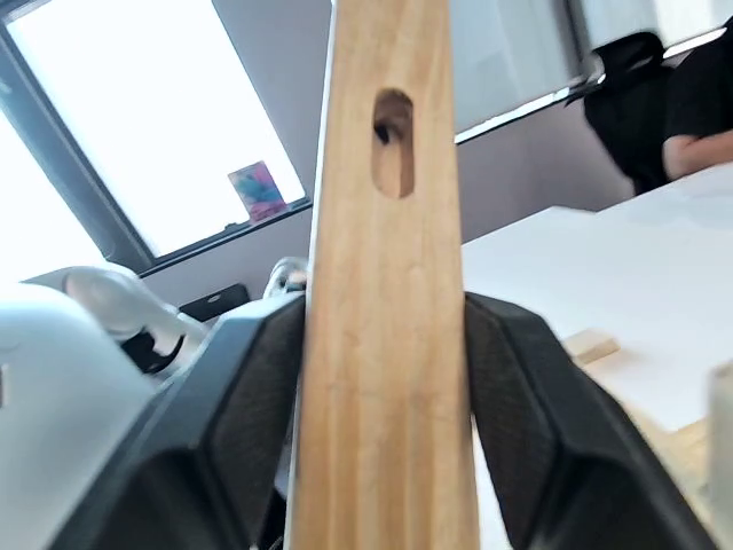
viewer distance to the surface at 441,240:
91 mm.
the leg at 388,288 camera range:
87 mm.
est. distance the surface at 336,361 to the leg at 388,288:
22 mm.
